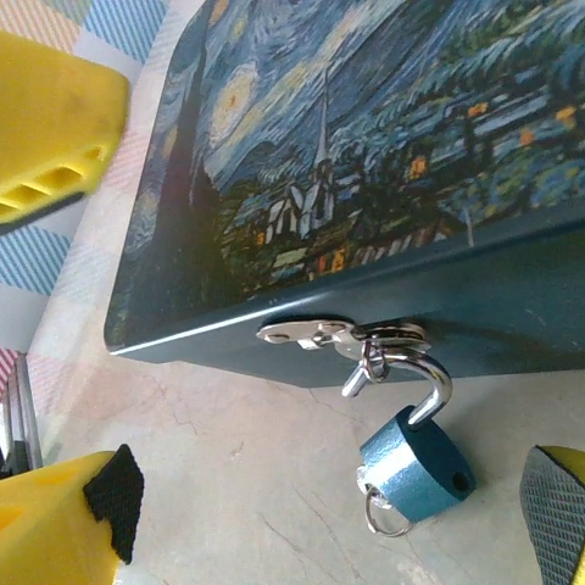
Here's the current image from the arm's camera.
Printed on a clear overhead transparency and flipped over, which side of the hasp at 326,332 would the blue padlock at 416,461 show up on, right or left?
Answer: left
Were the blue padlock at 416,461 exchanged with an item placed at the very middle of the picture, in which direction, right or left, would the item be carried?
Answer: right
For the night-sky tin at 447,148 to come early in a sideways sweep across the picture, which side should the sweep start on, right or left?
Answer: right
